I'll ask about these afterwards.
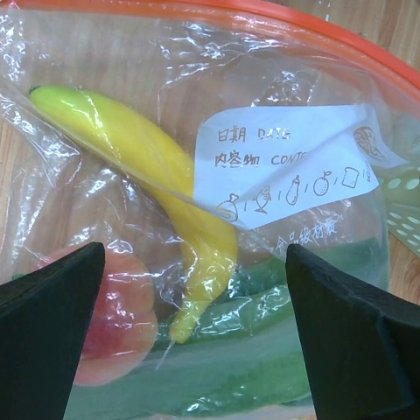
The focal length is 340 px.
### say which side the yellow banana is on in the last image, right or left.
left

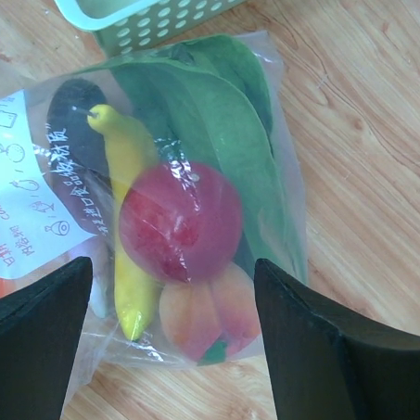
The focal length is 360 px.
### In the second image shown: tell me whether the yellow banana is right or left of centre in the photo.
left

